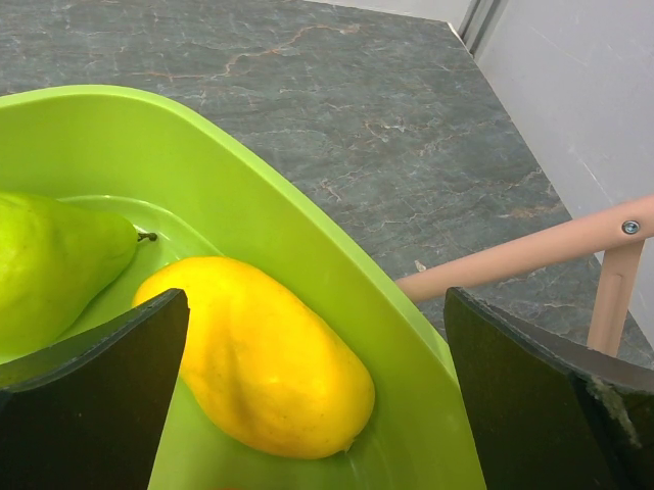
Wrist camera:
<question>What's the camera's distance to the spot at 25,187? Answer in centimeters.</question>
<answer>Close to 22.2 centimeters.</answer>
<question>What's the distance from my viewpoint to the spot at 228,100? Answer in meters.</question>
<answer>0.359 meters from the camera.</answer>
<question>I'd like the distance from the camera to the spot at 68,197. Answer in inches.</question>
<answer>9.5 inches from the camera.</answer>
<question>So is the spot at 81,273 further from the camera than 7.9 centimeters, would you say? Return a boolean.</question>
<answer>True</answer>
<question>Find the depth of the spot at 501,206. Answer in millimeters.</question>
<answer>Close to 347 millimeters.</answer>
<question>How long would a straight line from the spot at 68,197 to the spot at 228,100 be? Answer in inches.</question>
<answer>Just about 6.4 inches.</answer>
